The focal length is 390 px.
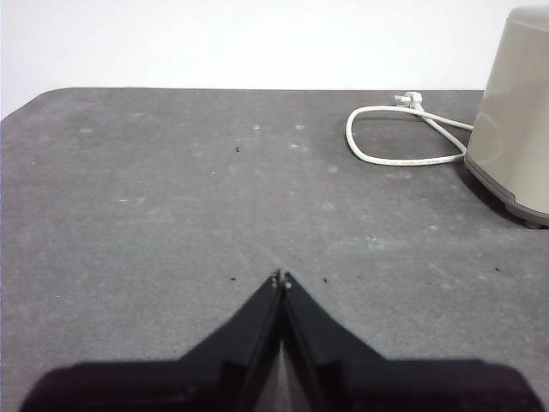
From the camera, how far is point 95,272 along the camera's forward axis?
309 mm

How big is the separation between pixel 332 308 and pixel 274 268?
0.060 m

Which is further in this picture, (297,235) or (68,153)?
(68,153)

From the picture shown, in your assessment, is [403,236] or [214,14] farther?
[214,14]

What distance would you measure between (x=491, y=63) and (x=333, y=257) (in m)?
0.662

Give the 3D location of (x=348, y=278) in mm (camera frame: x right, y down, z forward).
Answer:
(54, 58, 311)

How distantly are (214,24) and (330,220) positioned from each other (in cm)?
47.9

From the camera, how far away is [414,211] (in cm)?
39.7

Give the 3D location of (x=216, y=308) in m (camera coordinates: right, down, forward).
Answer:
(-0.046, 0.074, 0.281)

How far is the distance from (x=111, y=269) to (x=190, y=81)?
0.509m

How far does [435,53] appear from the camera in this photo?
748 millimetres

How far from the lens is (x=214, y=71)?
2.389 ft

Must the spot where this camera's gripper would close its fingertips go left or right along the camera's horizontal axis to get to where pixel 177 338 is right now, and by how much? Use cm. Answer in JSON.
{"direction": "left", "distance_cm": 6.8}

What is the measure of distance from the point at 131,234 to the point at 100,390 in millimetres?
318

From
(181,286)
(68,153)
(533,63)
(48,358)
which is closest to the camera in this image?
(48,358)

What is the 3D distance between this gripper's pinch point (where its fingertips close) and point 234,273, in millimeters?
185

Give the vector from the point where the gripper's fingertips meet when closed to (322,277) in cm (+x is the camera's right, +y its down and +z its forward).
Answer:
(3.3, 3.0, 17.8)

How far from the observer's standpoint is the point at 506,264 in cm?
33.1

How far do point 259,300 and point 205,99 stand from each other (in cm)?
62.6

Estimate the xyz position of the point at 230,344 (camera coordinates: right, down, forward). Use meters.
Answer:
(-0.011, 0.030, 0.084)

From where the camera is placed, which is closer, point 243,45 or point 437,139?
point 437,139

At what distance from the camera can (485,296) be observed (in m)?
0.300

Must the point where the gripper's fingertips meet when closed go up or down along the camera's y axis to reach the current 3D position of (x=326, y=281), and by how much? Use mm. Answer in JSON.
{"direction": "down", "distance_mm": 33}

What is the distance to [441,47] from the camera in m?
0.743

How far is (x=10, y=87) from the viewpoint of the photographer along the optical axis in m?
0.706

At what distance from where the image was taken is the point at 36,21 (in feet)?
2.148

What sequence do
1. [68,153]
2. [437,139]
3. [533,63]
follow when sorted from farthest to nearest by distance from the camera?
[437,139]
[68,153]
[533,63]
